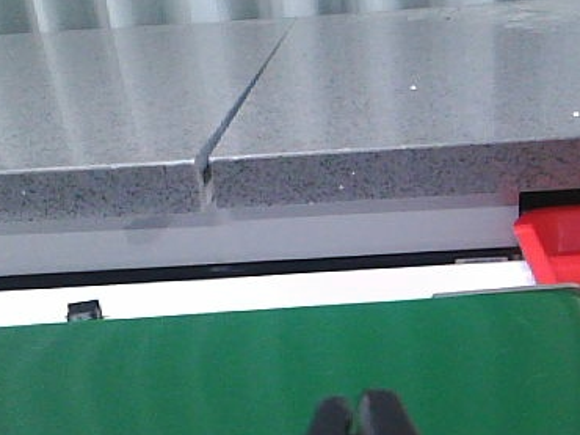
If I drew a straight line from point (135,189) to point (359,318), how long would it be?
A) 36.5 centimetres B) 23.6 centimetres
B
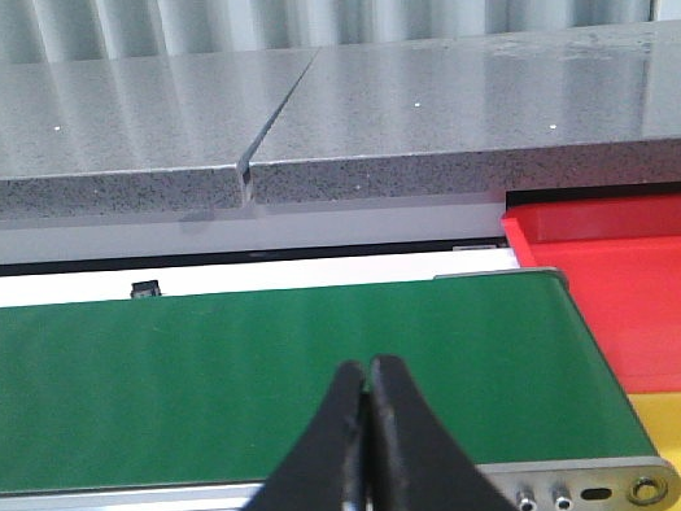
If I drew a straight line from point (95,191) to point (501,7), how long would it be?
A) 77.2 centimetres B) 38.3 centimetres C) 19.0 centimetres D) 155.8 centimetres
A
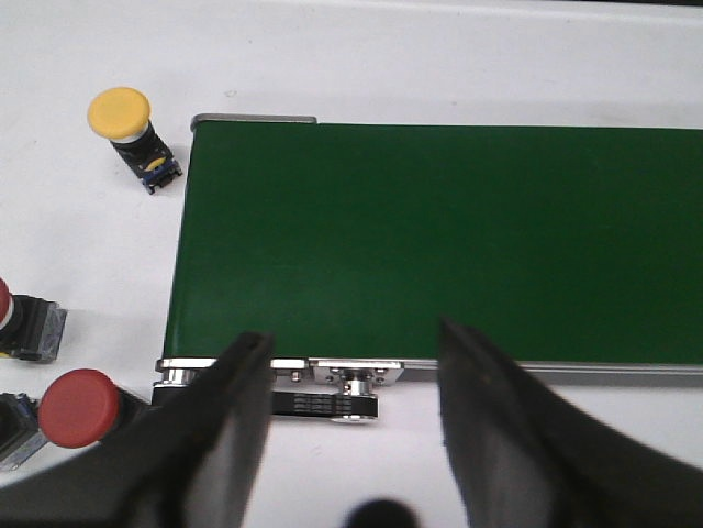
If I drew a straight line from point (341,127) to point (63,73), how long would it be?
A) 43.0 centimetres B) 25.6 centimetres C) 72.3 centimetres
B
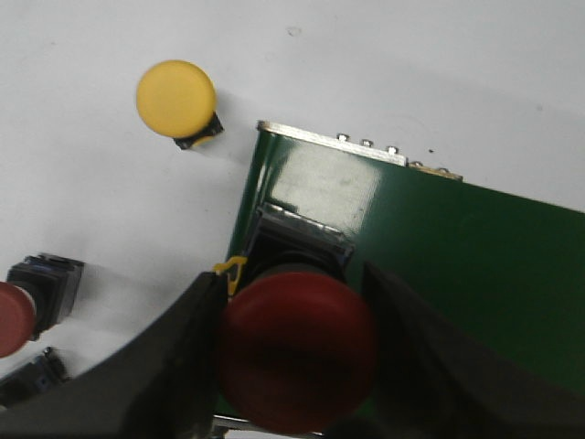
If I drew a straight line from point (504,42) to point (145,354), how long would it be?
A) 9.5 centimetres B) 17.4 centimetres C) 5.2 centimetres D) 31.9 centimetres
D
